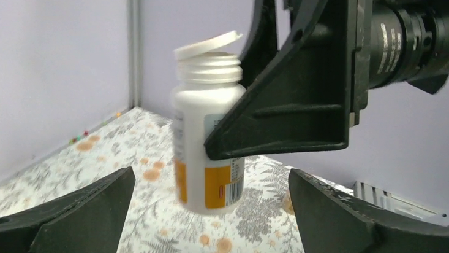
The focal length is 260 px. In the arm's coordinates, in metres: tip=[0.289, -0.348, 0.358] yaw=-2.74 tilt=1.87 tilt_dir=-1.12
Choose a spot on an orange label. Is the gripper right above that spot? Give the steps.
Orange label: pixel (215, 186)
Spot straight below the gripper: (205, 202)
Gap right in the picture: about 0.006 m
Gap up in the picture: about 0.006 m
Picture right, in the arm's axes = (cos(yaw), sin(yaw)) = (cos(-2.74), sin(-2.74)) = (-0.920, -0.391)
Picture up, in the arm's axes = (-sin(yaw), cos(yaw)) = (0.391, -0.920)
Move = gap right * picture right + gap up * picture up = 0.006 * (-0.920, -0.391) + 0.006 * (0.391, -0.920) = (-0.003, -0.008) m
Goal = tip + move = (0.289, -0.348) + (-0.003, -0.008) = (0.286, -0.356) m
Length of the move = sqrt((-0.003)^2 + (-0.008)^2) = 0.009 m
Lined up (within 0.02 m)? 0.009 < 0.02, so yes
